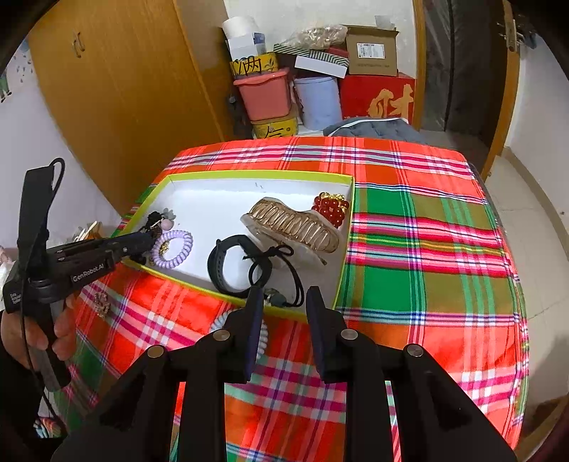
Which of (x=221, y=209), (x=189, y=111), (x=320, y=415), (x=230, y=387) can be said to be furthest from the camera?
(x=189, y=111)

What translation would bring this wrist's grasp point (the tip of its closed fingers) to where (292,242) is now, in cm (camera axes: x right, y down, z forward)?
(0.6, -3.3, 3.2)

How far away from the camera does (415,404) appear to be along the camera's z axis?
43 millimetres

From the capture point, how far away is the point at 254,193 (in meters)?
0.277

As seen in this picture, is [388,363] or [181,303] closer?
[388,363]

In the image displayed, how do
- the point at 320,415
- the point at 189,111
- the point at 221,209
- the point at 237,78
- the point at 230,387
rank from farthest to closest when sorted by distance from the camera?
the point at 237,78
the point at 189,111
the point at 221,209
the point at 230,387
the point at 320,415

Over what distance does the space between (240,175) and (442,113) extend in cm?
176.1

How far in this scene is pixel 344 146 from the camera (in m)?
0.314

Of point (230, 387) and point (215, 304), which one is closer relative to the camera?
point (230, 387)

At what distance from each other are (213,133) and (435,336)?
0.790 metres

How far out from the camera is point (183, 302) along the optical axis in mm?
200

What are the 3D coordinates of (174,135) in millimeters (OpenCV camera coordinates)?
(-398, -375, 664)

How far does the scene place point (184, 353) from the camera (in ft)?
0.238

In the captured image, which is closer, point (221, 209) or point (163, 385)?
point (163, 385)

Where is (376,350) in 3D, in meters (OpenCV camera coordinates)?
(0.034, 0.041, 0.066)

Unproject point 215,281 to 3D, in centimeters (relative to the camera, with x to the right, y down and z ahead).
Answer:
(-6.2, 4.0, 19.1)

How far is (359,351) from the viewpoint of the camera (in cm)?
6.7

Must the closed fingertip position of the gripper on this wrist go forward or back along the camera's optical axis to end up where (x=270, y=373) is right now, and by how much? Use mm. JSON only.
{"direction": "forward", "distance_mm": 19}

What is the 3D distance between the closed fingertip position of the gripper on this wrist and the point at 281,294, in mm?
54

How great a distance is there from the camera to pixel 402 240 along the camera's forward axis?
0.652ft

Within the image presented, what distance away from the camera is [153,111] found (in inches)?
22.50

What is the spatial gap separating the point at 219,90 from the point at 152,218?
64.5 cm

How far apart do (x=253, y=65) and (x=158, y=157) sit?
53.4 centimetres

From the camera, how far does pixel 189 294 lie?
0.674ft

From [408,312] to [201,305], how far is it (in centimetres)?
18.8

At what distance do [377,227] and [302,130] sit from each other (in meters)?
0.863

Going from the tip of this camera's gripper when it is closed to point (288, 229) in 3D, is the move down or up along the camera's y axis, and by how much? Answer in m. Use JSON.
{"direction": "up", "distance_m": 0.044}
